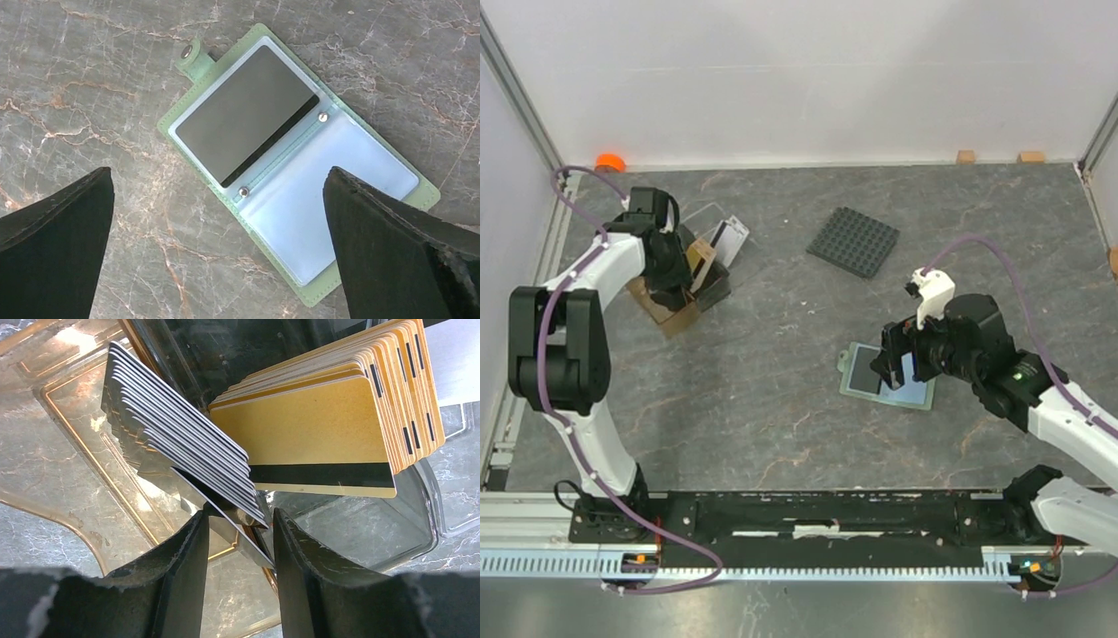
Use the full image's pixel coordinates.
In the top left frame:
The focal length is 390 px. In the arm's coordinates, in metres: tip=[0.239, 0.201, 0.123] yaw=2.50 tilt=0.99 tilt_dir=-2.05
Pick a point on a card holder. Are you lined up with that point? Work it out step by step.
Card holder: at (297, 161)
Where the gripper would land if lowered straight down: (260, 169)
Error right in the picture: about 0.024 m
Error up in the picture: about 0.005 m
Picture right, in the arm's axes = (cos(yaw), sin(yaw)) = (cos(2.50), sin(2.50)) = (-0.801, 0.598)
Picture up, in the arm's axes = (-sin(yaw), cos(yaw)) = (-0.598, -0.801)
Move = error right * picture right + error up * picture up = 0.024 * (-0.801, 0.598) + 0.005 * (-0.598, -0.801) = (-0.022, 0.010) m
New position = tip + move = (0.239, 0.201) + (-0.022, 0.010) = (0.217, 0.211) m
Length of the move = sqrt((-0.022)^2 + 0.010^2) = 0.024 m
Lined up (within 0.02 m)? 0.024 >= 0.02, so no
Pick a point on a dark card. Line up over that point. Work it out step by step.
Dark card: at (248, 114)
Where the gripper would land if lowered straight down: (260, 169)
Error right in the picture: about -0.008 m
Error up in the picture: about 0.036 m
Picture right, in the arm's axes = (cos(yaw), sin(yaw)) = (cos(2.50), sin(2.50)) = (-0.801, 0.598)
Picture up, in the arm's axes = (-sin(yaw), cos(yaw)) = (-0.598, -0.801)
Move = error right * picture right + error up * picture up = -0.008 * (-0.801, 0.598) + 0.036 * (-0.598, -0.801) = (-0.015, -0.034) m
New position = tip + move = (0.239, 0.201) + (-0.015, -0.034) = (0.224, 0.167) m
Length of the move = sqrt((-0.015)^2 + (-0.034)^2) = 0.037 m
Lined up already (within 0.02 m)? 0.037 >= 0.02, so no
